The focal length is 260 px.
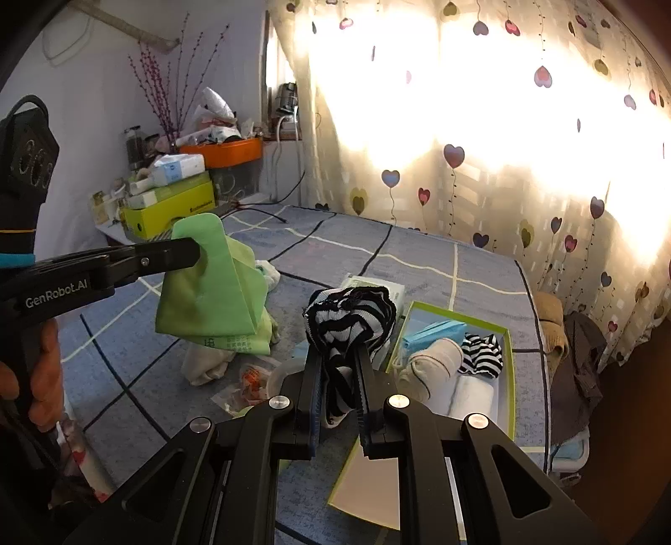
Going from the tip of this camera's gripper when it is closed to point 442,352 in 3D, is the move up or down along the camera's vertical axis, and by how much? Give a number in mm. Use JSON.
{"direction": "down", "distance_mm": 37}

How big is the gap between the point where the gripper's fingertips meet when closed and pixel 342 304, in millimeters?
30

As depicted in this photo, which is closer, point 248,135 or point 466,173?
point 466,173

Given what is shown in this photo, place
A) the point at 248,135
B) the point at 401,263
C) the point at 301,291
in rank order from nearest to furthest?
1. the point at 301,291
2. the point at 401,263
3. the point at 248,135

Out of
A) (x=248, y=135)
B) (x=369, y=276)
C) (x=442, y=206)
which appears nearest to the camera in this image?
(x=369, y=276)

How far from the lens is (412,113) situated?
53.1cm

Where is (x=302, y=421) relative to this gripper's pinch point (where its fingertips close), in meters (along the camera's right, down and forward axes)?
(-0.011, 0.007, -0.056)

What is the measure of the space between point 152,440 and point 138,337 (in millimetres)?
180

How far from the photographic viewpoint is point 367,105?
550mm

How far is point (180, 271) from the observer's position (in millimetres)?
149

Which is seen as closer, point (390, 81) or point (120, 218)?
point (390, 81)

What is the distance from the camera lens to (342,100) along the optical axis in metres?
0.561

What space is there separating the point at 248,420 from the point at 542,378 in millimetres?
371

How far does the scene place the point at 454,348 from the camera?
0.264 meters

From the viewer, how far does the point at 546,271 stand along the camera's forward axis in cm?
54.9

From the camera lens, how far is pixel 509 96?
1.273ft

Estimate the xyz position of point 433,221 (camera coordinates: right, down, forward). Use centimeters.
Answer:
(27.4, -17.8, 66.8)

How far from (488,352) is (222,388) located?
0.318 metres

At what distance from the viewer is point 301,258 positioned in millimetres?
495

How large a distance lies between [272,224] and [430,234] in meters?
0.397

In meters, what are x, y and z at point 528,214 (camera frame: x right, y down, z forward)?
(0.507, -0.184, 0.517)

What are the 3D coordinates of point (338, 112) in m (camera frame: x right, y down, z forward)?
(0.010, -0.466, 0.585)

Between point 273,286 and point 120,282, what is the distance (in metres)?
0.313

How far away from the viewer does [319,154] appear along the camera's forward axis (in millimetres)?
635

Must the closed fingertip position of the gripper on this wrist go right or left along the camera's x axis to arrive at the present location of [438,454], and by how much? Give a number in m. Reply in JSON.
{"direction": "right", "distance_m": 0.026}

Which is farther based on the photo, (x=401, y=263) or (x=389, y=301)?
(x=401, y=263)

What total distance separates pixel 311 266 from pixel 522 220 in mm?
565
